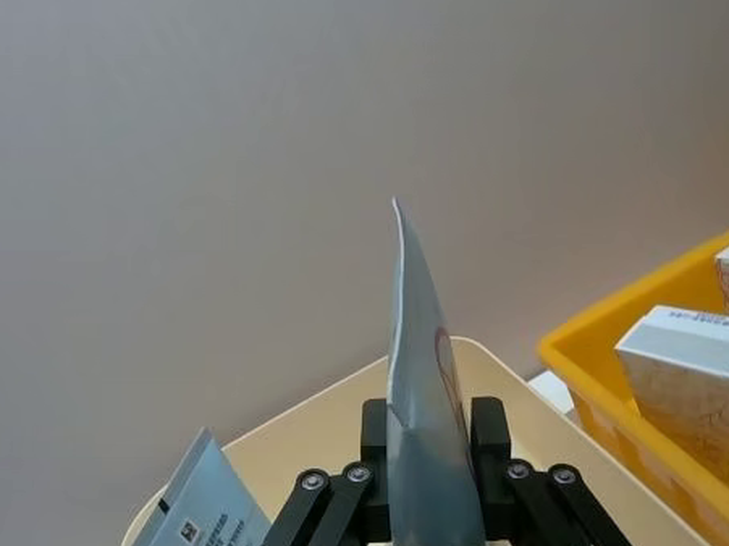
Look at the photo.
[INFO] the surface at (493, 78) camera depth: 41.0 cm
[INFO] distance between the surface at (710, 512) and the surface at (694, 482): 1.3 cm
[INFO] the surface at (710, 512) z distance from camera: 23.8 cm
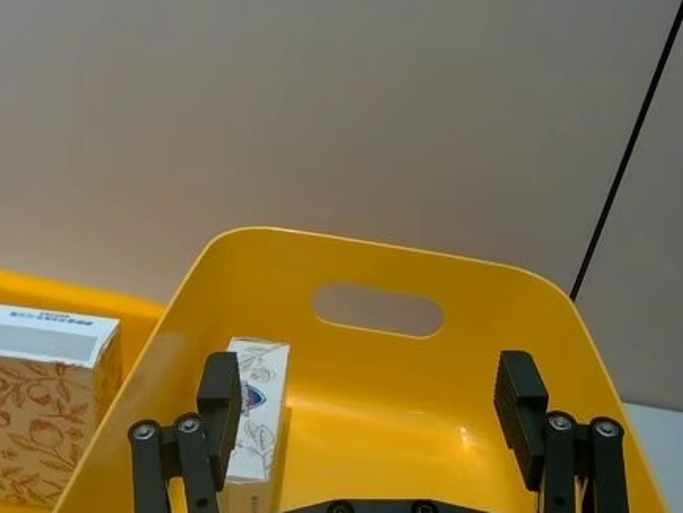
[INFO] the surface at (78, 482) camera depth: 20.2 cm
[INFO] distance between the surface at (418, 196) and the surface at (595, 329): 15.7 cm
[INFO] the surface at (595, 329) z distance from camera: 42.8 cm
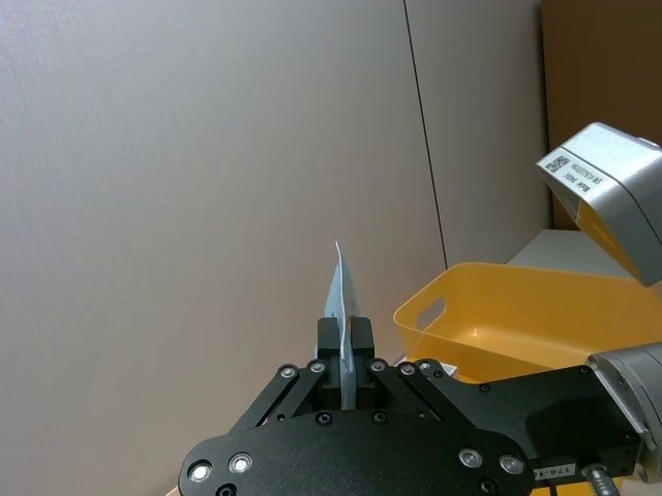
[INFO] the surface at (18, 383) camera depth: 32.0 cm
[INFO] distance between the surface at (525, 285) and the surface at (571, 410): 44.7 cm
[INFO] the surface at (374, 465) z distance from camera: 9.9 cm
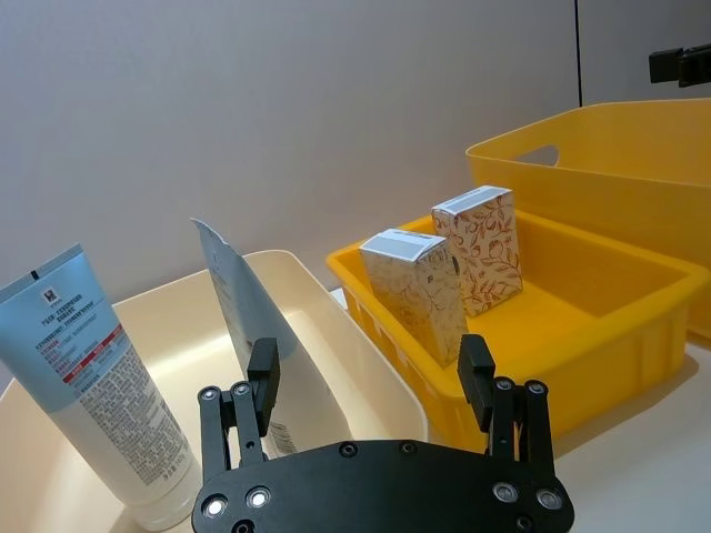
[INFO] the surface at (683, 389) camera depth: 26.9 cm
[INFO] distance between the surface at (303, 205) and the surface at (628, 31): 47.8 cm
[INFO] the surface at (628, 31) z distance from camera: 55.7 cm
